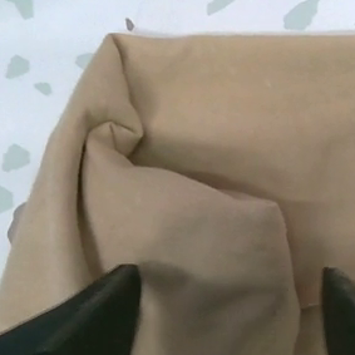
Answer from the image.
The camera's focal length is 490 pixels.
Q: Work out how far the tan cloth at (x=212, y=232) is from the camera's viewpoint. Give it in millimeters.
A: ~144 mm
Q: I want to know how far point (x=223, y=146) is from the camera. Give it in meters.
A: ~0.177 m
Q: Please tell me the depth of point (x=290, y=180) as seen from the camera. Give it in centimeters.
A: ~17.3 cm
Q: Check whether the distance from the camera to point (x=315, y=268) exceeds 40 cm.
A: no
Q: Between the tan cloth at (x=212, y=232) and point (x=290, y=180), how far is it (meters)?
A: ~0.045 m
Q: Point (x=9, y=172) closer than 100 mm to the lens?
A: no
